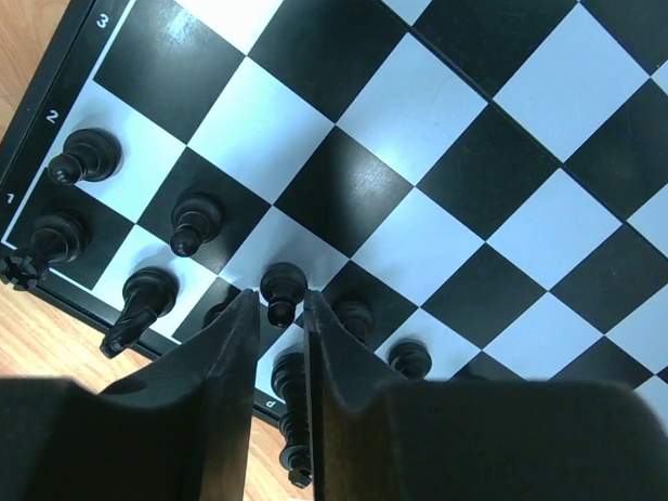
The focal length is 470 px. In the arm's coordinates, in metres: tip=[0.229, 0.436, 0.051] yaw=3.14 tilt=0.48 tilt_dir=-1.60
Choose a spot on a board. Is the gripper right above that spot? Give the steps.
Board: pixel (471, 144)
Where the gripper would land: (281, 299)
Error right in the image ≈ 0.058 m
Error up in the image ≈ 0.048 m
Image right, in the arm's axes = (cos(yaw), sin(yaw)) = (cos(3.14), sin(3.14)) = (-1.000, 0.002)
Image up, in the arm's axes = (-sin(yaw), cos(yaw)) = (-0.002, -1.000)
Move = error right × image right + error up × image up = 0.058 × (-1.000, 0.002) + 0.048 × (-0.002, -1.000) = (-0.058, -0.048) m
New position = tip + move = (0.229, 0.436) + (-0.058, -0.048) = (0.171, 0.388) m
Distance to move = √((-0.058)² + (-0.048)²) = 0.075 m
Lined up (within 0.02 m)? 0.075 ≥ 0.02, so no
